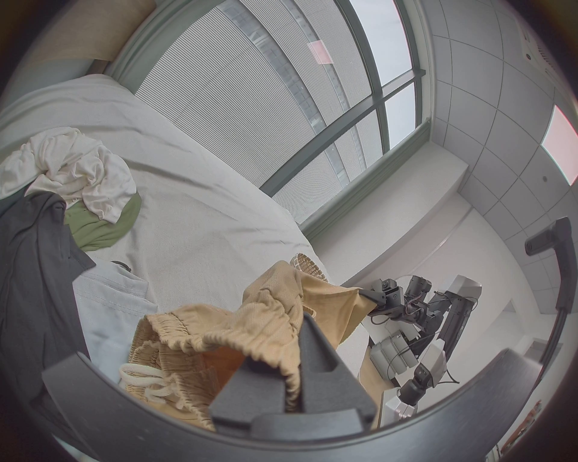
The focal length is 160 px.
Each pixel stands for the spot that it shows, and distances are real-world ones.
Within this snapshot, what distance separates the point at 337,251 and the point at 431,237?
1.790 m

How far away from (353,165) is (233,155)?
4.542 ft

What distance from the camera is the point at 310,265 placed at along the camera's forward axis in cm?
77.3

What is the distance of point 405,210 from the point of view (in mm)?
1803

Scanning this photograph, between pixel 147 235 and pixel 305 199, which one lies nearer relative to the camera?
pixel 147 235

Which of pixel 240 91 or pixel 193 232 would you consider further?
pixel 240 91

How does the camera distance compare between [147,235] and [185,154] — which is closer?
[147,235]

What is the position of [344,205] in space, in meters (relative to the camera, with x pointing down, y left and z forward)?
(-0.346, -0.750, 2.012)

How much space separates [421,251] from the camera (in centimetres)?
212.6

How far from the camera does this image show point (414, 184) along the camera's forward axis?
1.806 metres

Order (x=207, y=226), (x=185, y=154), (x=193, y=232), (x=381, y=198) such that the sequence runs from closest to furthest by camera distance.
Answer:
(x=193, y=232) → (x=207, y=226) → (x=185, y=154) → (x=381, y=198)

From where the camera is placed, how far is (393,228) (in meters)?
1.833

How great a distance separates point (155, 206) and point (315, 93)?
1.429 meters

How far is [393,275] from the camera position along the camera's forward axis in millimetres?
2237

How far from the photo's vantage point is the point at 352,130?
138.0 cm

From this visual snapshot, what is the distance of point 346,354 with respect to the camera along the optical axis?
1.762 feet

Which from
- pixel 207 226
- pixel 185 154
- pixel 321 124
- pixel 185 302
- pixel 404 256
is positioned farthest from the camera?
pixel 404 256

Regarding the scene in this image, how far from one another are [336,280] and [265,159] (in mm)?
1699

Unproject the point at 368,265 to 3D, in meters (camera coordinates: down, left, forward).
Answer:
(0.452, -1.065, 1.919)

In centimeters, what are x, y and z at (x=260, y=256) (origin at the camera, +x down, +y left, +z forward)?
(9.2, 10.4, 57.6)

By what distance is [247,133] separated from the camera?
3.566ft

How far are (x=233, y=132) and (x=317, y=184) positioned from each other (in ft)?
3.421

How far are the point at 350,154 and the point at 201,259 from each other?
1.818 metres
